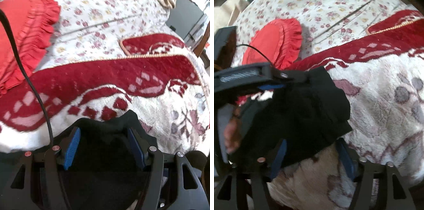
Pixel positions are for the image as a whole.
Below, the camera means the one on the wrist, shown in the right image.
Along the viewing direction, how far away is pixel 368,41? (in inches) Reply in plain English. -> From the lens, pixel 368,41 is about 7.5 inches away.
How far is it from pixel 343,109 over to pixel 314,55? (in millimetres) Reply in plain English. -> The distance from pixel 343,109 to pixel 314,55 is 228 millimetres.
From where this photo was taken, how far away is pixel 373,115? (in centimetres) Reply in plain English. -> In camera coordinates, pixel 373,115 has a depth of 11.1 centimetres.
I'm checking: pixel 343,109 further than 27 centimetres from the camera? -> no
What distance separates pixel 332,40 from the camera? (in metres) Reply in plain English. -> Measured from the camera, pixel 332,40 is 0.361 metres away.
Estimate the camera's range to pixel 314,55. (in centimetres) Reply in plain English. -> The depth of pixel 314,55 is 27.9 centimetres.
